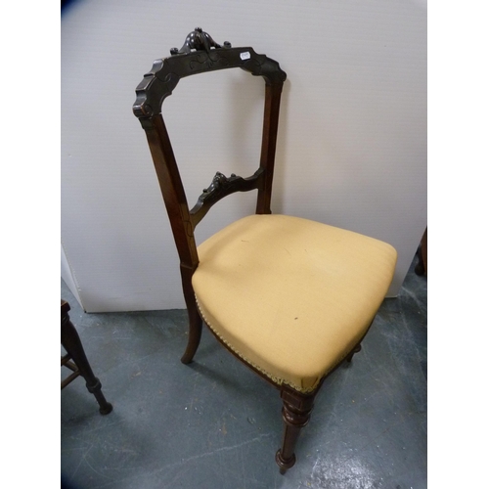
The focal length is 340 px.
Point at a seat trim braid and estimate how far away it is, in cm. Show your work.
Pixel: (261, 370)
Endpoints: (199, 311), (320, 383)
Size in pixels = √((320 − 199)² + (383 − 311)²) = 141 px
Actual size ≈ 30.1 cm
Depth = focal length × actual size ÷ size in pixels = 340 × 30.1 ÷ 141 = 72.6 cm
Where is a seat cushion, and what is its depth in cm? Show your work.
Pixel: (291, 292)
Endpoints: (194, 288), (383, 296)
Size in pixels = √((383 − 194)² + (296 − 288)²) = 189 px
Actual size ≈ 43.2 cm
Depth = focal length × actual size ÷ size in pixels = 340 × 43.2 ÷ 189 = 77.7 cm
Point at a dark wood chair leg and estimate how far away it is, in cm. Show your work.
Pixel: (81, 359)
Endpoints: (62, 301), (106, 414)
Size in pixels = √((106 − 62)² + (414 − 301)²) = 121 px
Actual size ≈ 31.5 cm
Depth = focal length × actual size ÷ size in pixels = 340 × 31.5 ÷ 121 = 88.5 cm
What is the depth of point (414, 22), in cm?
86.9
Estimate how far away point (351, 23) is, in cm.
85.5
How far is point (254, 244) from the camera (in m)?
0.90
